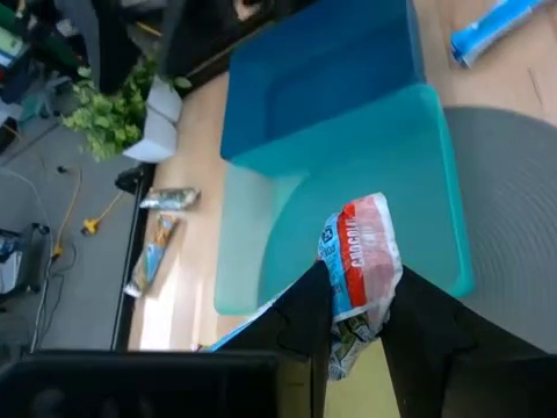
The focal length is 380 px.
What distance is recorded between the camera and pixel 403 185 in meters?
0.378

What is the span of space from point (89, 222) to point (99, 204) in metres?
0.138

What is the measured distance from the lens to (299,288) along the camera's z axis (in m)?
0.084

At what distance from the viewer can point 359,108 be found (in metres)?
0.363

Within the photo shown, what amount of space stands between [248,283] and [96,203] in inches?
106.60

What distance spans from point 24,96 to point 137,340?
498.6cm

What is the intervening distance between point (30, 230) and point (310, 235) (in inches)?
133.83

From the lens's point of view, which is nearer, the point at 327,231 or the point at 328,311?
the point at 328,311

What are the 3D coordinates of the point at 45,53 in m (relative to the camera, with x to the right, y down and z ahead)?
(-1.612, -1.078, 2.731)

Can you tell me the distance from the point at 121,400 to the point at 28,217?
4184 mm

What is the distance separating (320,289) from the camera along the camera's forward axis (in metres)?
0.084

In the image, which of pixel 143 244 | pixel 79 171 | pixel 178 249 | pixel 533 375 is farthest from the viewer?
pixel 79 171

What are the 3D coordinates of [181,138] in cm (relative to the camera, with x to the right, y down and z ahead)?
(-17.1, -12.5, 68.7)

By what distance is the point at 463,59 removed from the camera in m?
0.366

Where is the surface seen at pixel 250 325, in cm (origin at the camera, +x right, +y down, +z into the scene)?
(-0.5, 2.1, 6.8)

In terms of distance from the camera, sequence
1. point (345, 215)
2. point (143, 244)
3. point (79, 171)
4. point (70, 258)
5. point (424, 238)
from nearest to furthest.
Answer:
1. point (345, 215)
2. point (424, 238)
3. point (143, 244)
4. point (70, 258)
5. point (79, 171)

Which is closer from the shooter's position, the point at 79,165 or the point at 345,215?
the point at 345,215

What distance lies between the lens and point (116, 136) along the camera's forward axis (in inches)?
23.94

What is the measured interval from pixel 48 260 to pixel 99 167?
2.654 ft

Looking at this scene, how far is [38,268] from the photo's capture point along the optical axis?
299.0cm

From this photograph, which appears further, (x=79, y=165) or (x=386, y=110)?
(x=79, y=165)

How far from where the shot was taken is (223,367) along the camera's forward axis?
35 millimetres

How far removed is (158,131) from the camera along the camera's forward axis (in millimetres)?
663
